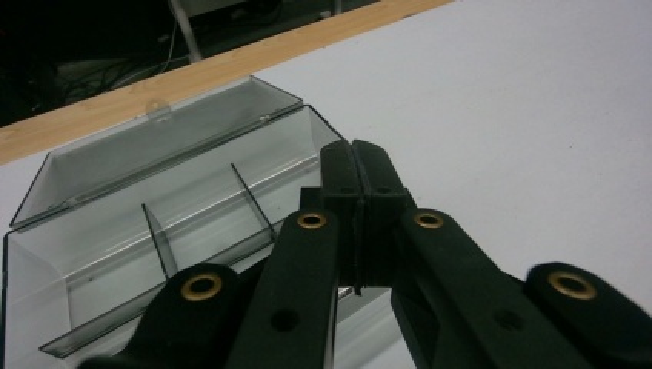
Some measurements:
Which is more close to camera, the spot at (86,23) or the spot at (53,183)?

The spot at (53,183).

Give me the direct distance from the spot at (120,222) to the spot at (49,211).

About 0.036m.

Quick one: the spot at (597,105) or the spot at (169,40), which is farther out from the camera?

The spot at (169,40).

